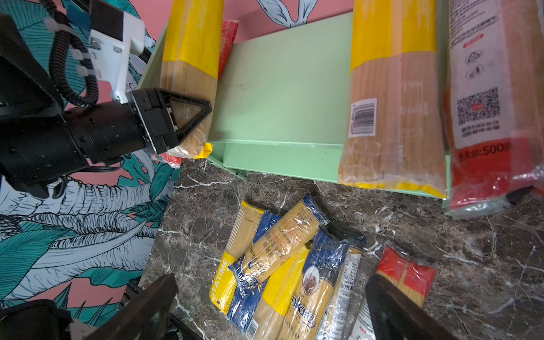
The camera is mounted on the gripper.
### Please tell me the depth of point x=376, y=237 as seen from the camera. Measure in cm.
41.5 cm

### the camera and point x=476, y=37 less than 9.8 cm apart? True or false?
false

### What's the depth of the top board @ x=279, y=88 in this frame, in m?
0.290 m

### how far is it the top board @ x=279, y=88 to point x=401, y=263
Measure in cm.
36.8 cm

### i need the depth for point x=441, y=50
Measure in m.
0.204 m

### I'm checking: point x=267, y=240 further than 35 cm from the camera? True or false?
true

